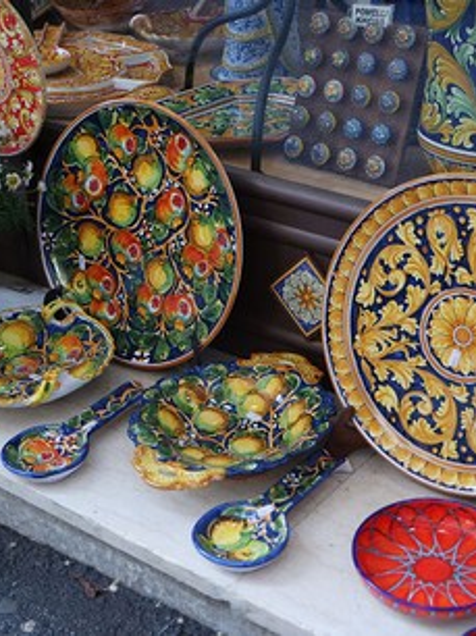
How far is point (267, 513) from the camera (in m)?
1.39
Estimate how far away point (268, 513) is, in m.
1.39
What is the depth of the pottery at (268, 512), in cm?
140.3
